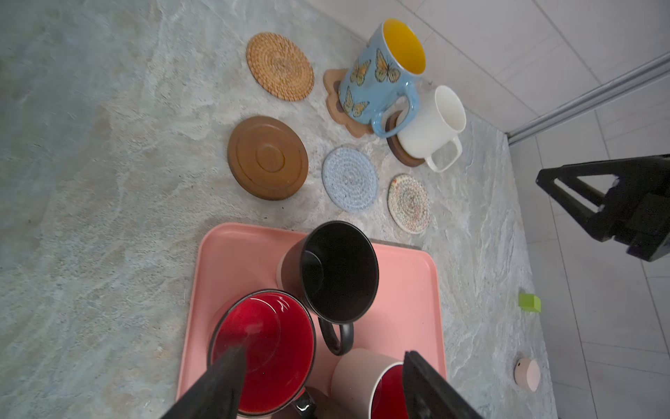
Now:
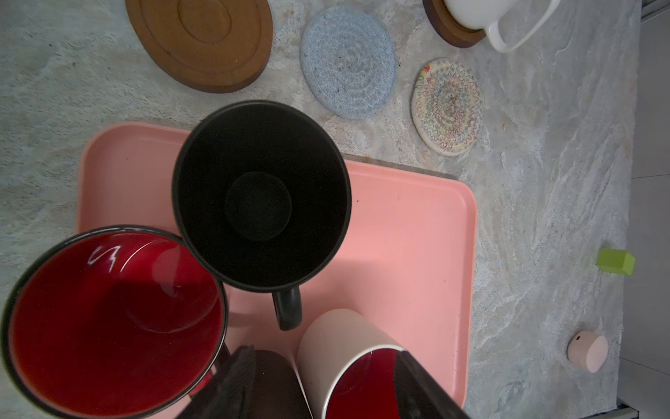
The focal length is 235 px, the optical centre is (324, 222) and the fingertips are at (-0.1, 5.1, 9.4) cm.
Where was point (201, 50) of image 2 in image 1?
[268, 176]
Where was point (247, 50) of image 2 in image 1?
[294, 175]
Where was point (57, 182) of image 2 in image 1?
[174, 263]
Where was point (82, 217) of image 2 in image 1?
[197, 286]
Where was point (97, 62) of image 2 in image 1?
[206, 185]
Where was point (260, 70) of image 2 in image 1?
[300, 186]
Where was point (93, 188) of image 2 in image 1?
[204, 266]
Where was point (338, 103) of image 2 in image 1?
[346, 204]
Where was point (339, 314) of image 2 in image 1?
[357, 351]
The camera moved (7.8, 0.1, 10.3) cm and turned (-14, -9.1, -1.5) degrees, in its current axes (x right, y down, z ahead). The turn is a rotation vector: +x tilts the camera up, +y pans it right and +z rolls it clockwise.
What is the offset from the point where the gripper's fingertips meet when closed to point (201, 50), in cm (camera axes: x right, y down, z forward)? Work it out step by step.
Match in image 1: (268, 176)
Lens distortion: small
Corrected for the turn = (268, 176) rotated by (14, 9.1, 1.5) degrees = (306, 113)
Parallax in x = 306 - 201 = 105 px
Pixels from centre = 306 - 324 = -18 px
Depth = (focal length · move right - pixels from centre · move ahead) / parallax = (235 · 7.8 - (-18) · 10.3) / 105 = (1833 - (-185.4)) / 105 = 2018.4 / 105 = 19.2 cm
Right of the camera ≈ -10.0 cm
Down from the camera ≈ -13.2 cm
From the fingertips = (right, down, depth) - fingertips = (-10.0, -13.2, 19.2) - (-0.1, 5.1, 9.4) = (-9.9, -18.3, 9.8) cm
Between the fingers? no
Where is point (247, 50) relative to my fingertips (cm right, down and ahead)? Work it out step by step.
Match in image 1: (294, 175)
Lens distortion: small
Corrected for the turn = (294, 175) rotated by (14, 9.1, 1.5) degrees = (333, 111)
Parallax in x = 333 - 247 = 86 px
Pixels from centre = 333 - 324 = 9 px
Depth = (focal length · move right - pixels from centre · move ahead) / parallax = (235 · 7.8 - 9 · 10.3) / 86 = (1833 - 92.7) / 86 = 1740.3 / 86 = 20.2 cm
Right of the camera ≈ -6.5 cm
Down from the camera ≈ -13.9 cm
From the fingertips = (right, down, depth) - fingertips = (-6.5, -13.9, 20.2) - (-0.1, 5.1, 9.4) = (-6.4, -19.0, 10.8) cm
Between the fingers? no
